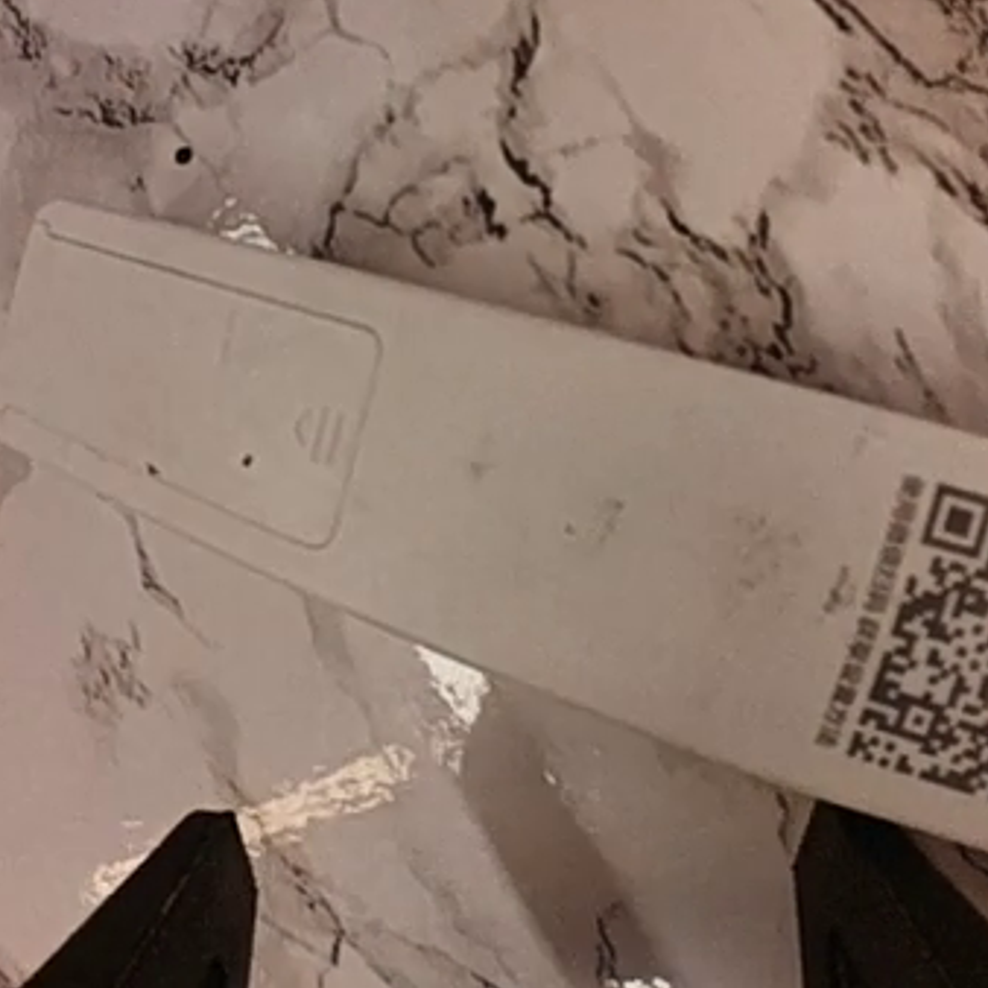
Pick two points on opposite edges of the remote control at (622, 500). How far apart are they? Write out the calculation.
True size: about 3.3 cm
Endpoints: (567, 698), (664, 352)
Apparent size = sqrt((664 - 567)^2 + (698 - 352)^2) = 359 px
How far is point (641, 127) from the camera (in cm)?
11.7
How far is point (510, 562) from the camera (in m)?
0.095
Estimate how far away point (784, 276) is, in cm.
10.8
